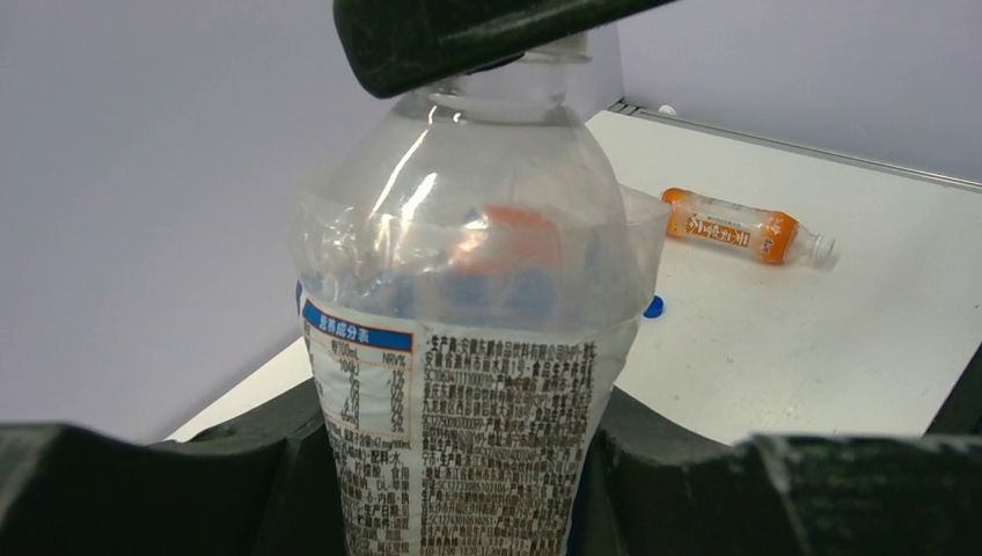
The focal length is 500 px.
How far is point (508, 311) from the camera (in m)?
0.06
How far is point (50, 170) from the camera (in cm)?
52.9
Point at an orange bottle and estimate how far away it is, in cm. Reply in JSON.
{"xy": [759, 232], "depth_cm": 63.3}
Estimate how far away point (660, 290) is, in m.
0.67
